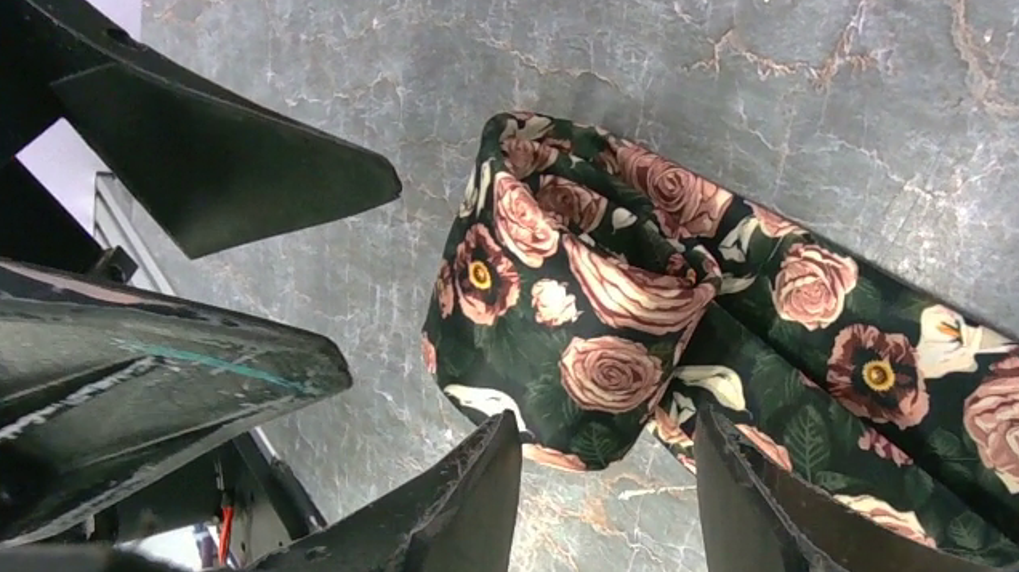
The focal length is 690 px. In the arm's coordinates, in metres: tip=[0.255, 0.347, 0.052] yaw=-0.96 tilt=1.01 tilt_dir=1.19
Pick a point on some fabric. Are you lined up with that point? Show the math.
Fabric: pixel (643, 300)
Going straight down, the gripper lands at: (638, 420)
Error right in the image ≈ 0.008 m
Error up in the image ≈ 0.027 m
Image right, in the arm's axes = (cos(yaw), sin(yaw)) = (cos(-0.96), sin(-0.96)) = (0.574, -0.819)
Image up, in the arm's axes = (-sin(yaw), cos(yaw)) = (0.819, 0.574)
Move = error right * image right + error up * image up = 0.008 * (0.574, -0.819) + 0.027 * (0.819, 0.574) = (0.027, 0.009) m
Goal = tip + move = (0.255, 0.347) + (0.027, 0.009) = (0.282, 0.356) m
Length of the move = sqrt(0.027^2 + 0.009^2) = 0.028 m
Lined up (within 0.02 m)? 0.028 >= 0.02, so no
